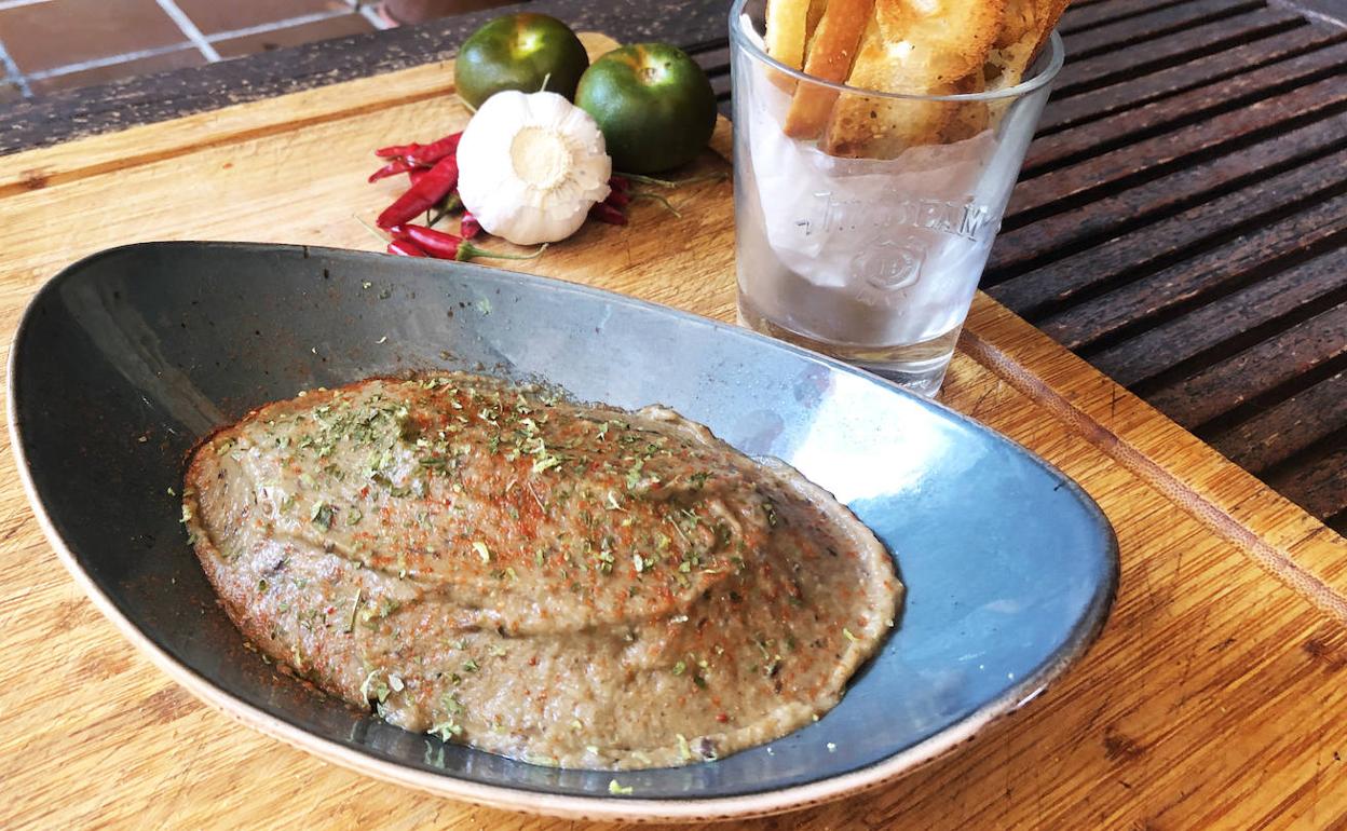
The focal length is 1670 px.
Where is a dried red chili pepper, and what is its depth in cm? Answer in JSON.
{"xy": [450, 244], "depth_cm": 52.5}
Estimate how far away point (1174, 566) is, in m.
0.42
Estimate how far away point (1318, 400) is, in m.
0.49
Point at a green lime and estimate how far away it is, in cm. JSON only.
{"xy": [650, 105], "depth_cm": 54.1}
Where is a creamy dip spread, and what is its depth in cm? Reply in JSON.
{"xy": [539, 573], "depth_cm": 35.8}
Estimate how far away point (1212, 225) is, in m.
0.56
